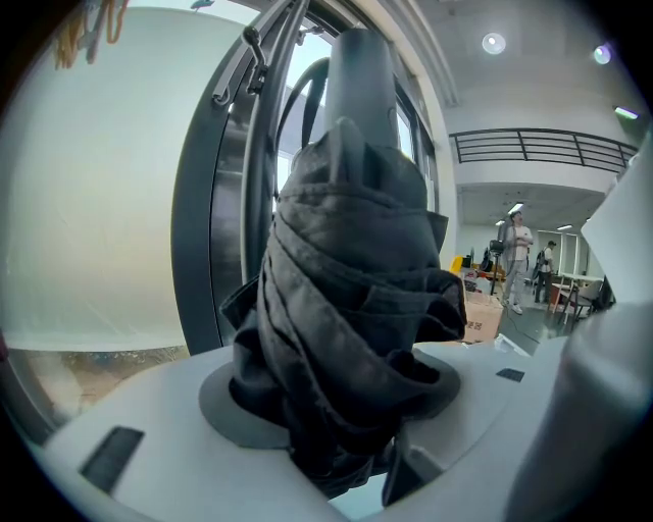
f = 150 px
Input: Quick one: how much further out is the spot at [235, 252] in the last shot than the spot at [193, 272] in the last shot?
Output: 94 millimetres.
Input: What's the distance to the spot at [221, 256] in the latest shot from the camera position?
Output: 315 millimetres.
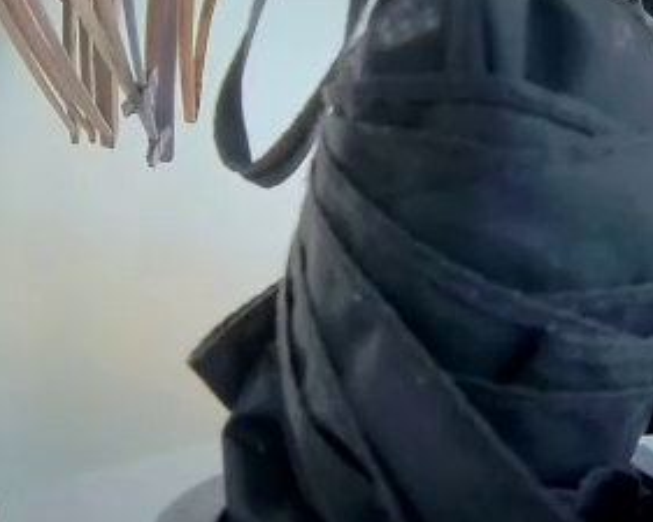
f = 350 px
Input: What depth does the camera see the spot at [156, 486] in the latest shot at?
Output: 526 millimetres.
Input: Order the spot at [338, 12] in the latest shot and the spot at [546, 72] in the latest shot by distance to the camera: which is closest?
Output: The spot at [546, 72] in the latest shot.
